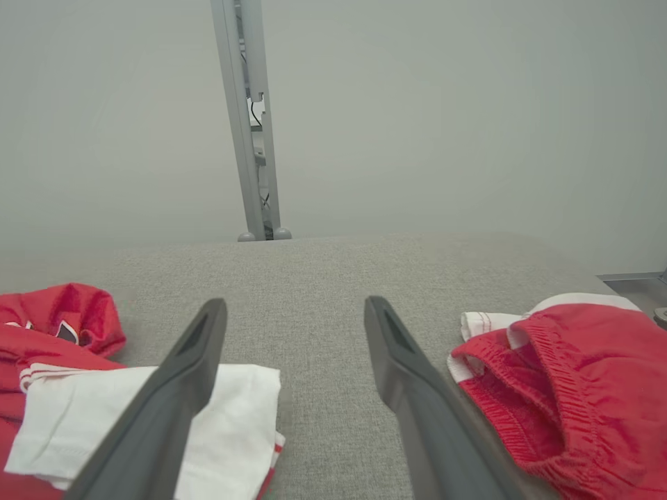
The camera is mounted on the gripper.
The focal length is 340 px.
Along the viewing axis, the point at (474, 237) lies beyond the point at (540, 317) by 21.6 cm.
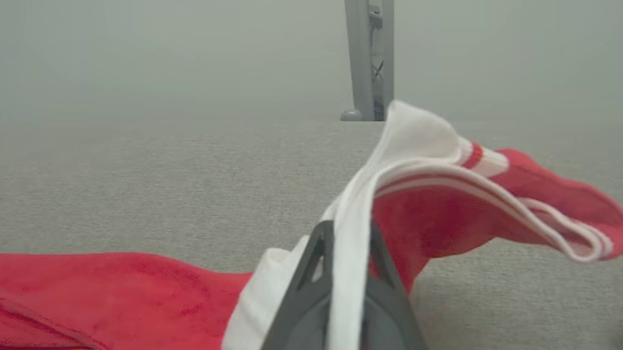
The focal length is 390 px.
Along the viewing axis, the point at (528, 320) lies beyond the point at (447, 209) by 5.9 cm.
